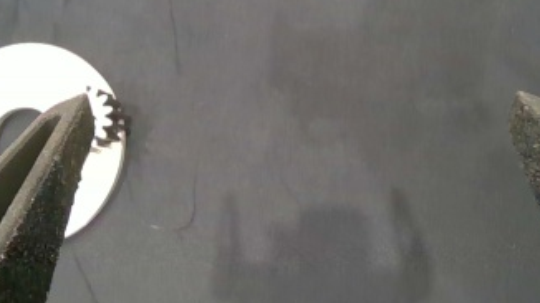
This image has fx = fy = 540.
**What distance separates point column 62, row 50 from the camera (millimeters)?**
Along the camera's viewing axis, point column 62, row 50 is 361 millimeters out.

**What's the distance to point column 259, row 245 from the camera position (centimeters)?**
Point column 259, row 245 sits 34.4 centimeters from the camera.

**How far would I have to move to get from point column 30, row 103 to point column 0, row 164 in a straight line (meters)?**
The distance separating point column 30, row 103 and point column 0, row 164 is roughly 0.291 meters.

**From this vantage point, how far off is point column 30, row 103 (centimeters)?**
The estimated depth of point column 30, row 103 from the camera is 36.1 centimeters.

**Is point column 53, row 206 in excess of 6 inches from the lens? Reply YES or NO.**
NO

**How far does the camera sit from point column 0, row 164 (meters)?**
Point column 0, row 164 has a depth from the camera of 0.095 meters.

